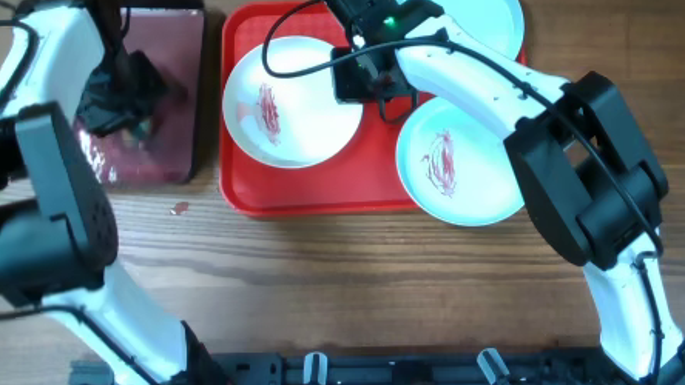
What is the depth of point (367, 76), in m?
0.80
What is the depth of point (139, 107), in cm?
81.7
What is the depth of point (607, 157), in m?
0.54
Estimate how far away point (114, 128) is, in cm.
81.9
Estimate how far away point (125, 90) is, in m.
0.78
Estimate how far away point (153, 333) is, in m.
0.63
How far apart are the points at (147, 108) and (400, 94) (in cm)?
30.2
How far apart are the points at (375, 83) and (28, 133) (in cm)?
40.3
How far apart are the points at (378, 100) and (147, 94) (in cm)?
27.2
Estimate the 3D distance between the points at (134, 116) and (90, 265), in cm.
35.1
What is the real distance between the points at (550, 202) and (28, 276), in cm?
37.3
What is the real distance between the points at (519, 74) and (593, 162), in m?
0.09
